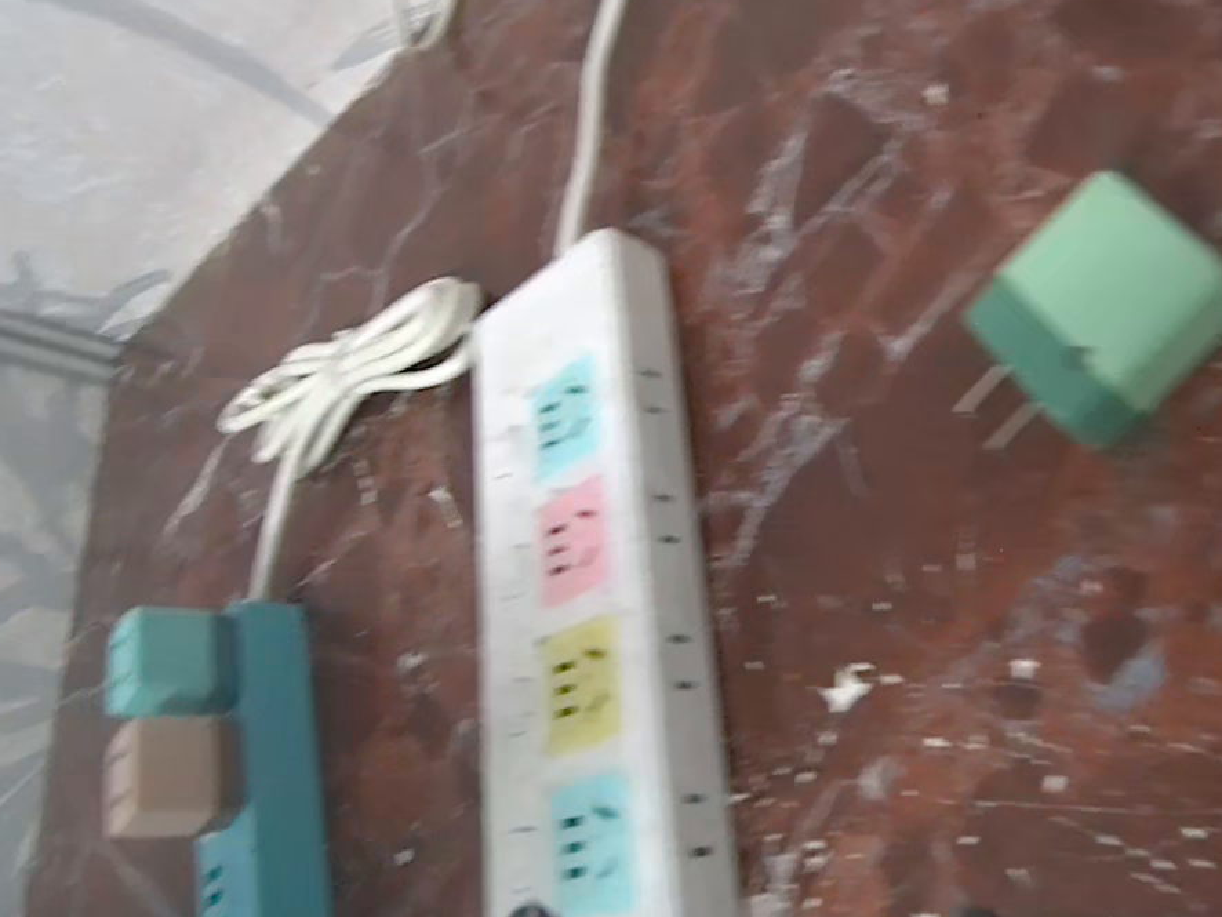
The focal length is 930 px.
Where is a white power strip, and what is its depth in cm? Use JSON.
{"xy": [611, 839], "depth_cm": 26.0}
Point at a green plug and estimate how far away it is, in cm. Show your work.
Position in the image: (1117, 298)
Endpoints: (1011, 257), (1160, 403)
Span in the image = sqrt((1160 - 1011)**2 + (403 - 257)**2) = 209 px
Real span ~ 4.5 cm
Depth = focal length * real span / span in the image = 930 * 4.5 / 209 = 20.0 cm
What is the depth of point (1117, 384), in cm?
20.1
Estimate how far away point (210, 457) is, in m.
0.609
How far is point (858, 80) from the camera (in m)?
0.305
